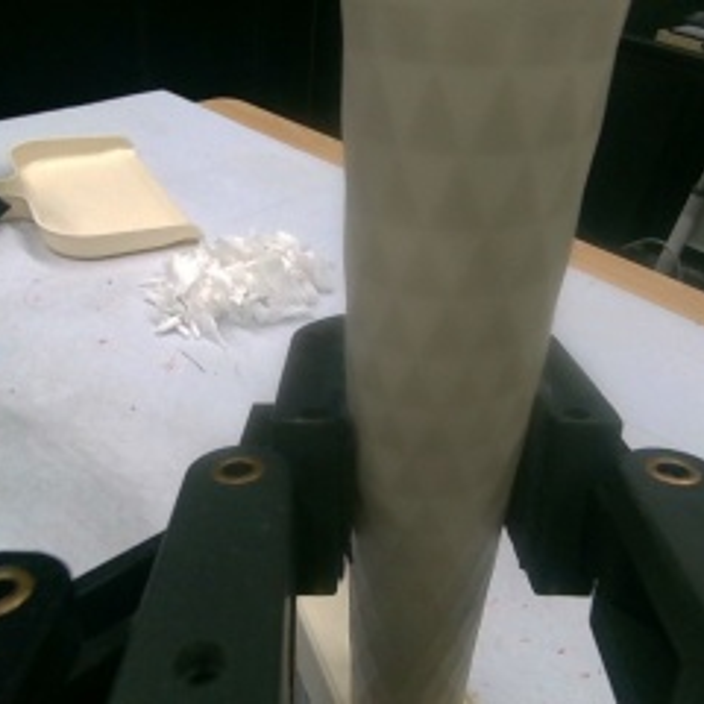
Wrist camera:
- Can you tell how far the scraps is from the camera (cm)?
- 41.2 centimeters.
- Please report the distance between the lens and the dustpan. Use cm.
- 49.4 centimeters.
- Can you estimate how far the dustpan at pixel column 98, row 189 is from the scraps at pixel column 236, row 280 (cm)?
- 16.9 centimeters.
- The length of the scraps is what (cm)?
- 12.4 centimeters.
